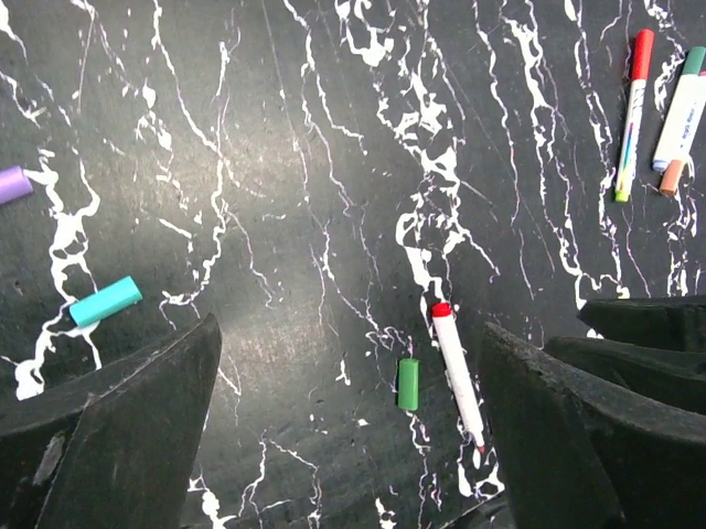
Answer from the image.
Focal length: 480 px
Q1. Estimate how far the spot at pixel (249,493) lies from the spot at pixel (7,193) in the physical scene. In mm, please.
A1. 192 mm

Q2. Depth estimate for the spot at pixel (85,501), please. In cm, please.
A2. 7.5 cm

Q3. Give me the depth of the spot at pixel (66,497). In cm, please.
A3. 7.0 cm

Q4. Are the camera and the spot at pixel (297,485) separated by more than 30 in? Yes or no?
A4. no

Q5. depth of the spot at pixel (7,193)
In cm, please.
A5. 20.4 cm

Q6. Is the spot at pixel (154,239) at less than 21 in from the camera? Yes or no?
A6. yes

